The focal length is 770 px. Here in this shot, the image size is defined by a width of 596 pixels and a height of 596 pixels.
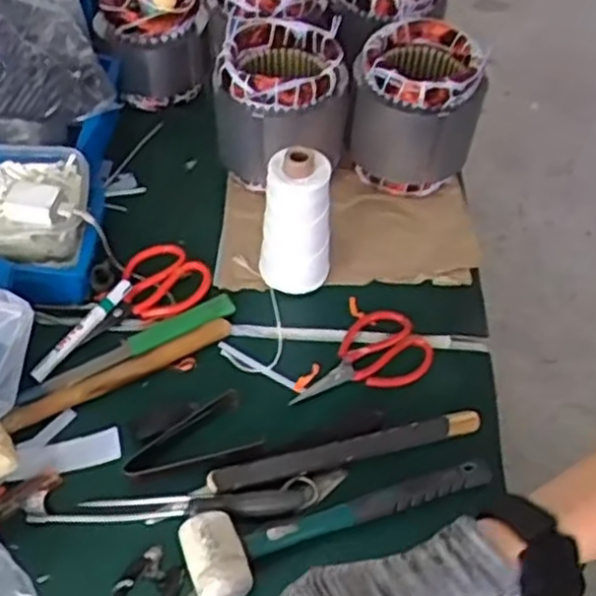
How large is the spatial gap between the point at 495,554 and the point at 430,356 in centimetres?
39.3

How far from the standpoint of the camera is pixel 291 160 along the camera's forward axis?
2.446 ft

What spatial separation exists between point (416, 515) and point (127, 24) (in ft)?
2.181

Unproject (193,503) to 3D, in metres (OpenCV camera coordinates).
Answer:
(-0.093, 0.183, 0.682)

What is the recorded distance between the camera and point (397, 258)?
0.913 metres

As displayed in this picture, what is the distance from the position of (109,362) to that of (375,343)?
10.79 inches

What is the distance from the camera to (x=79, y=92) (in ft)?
2.824

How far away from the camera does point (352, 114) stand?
866 millimetres

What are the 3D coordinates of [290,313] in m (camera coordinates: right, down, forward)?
(-0.009, 0.017, 0.833)

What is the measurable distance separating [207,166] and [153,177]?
2.75 inches

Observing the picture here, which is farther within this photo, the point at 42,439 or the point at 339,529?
the point at 42,439

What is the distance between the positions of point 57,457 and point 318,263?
325 millimetres

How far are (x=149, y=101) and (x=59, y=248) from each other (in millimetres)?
334

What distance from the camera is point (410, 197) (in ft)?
3.115

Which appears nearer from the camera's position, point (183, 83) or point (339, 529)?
point (339, 529)

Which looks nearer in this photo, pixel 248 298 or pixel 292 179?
pixel 292 179

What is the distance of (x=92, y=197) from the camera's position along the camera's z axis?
0.866 m

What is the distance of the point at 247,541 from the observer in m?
0.663

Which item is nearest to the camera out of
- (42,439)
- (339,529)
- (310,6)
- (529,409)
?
(339,529)

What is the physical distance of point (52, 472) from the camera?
27.96 inches

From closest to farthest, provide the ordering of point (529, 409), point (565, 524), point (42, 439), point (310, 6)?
point (565, 524) < point (42, 439) < point (310, 6) < point (529, 409)

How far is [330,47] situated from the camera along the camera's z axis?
2.868 feet

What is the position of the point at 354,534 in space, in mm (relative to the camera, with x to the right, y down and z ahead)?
(49, 205, 668)
